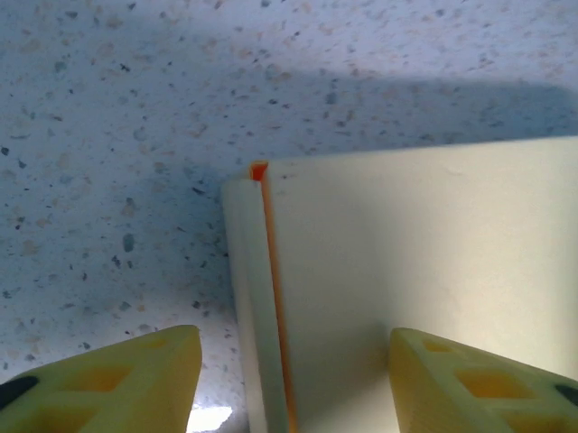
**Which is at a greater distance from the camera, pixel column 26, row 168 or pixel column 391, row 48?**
pixel column 391, row 48

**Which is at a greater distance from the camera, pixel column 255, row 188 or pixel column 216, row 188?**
pixel column 216, row 188

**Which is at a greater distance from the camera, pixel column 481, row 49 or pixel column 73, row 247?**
pixel column 481, row 49

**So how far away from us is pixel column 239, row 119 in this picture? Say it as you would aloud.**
five inches

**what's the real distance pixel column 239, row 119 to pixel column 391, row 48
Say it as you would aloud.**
three inches

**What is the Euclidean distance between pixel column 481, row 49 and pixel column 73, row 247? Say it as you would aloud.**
seven inches

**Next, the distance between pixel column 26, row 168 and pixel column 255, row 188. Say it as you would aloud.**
three inches

